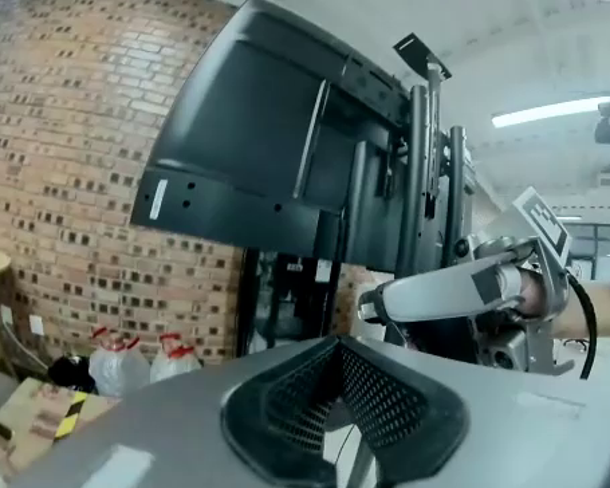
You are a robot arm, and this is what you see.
Query: Looking from the camera, how much further away is the spot at pixel <350, 168> than the screen stand at <420, 213> (inches)? Leave out the unit.
Result: 2.6
Query: How far apart, point to point, are the dark screen at <267, 157> and the screen stand at <420, 213> (inches)? Leave out the unit.
Result: 13.6
Query: Depth to the spot at pixel <290, 221>, please. I need it in inches. Leave out the unit.
Result: 15.1
